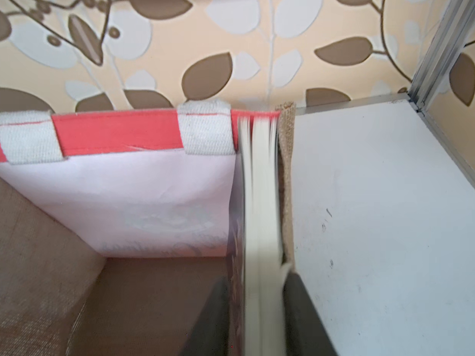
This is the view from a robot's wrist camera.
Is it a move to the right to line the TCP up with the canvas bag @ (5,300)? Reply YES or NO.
NO.
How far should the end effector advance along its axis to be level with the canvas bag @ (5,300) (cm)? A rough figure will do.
About 6 cm.
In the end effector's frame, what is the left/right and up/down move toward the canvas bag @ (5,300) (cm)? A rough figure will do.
Left by 19 cm, down by 10 cm.
